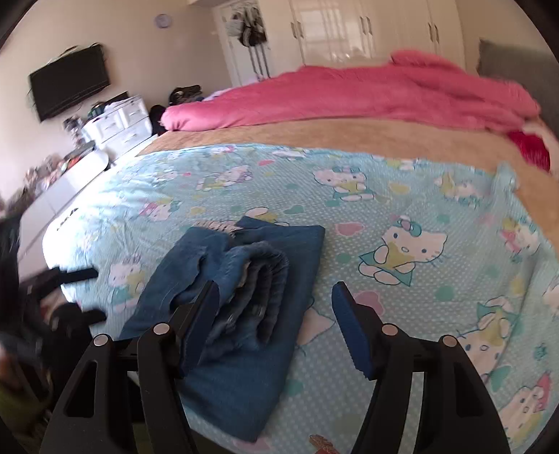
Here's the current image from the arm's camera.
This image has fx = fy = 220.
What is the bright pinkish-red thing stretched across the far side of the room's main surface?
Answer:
It is a bunched-up piece of fabric, like a blanket.
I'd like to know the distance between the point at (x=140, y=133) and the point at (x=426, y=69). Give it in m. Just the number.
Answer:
2.046
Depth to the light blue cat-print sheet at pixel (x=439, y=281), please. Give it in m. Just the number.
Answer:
0.188
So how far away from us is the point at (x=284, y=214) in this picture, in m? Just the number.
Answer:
0.320
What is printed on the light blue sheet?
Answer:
It has a pattern of white cartoon cats with small colourful details.
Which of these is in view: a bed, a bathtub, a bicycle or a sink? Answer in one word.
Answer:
Bed
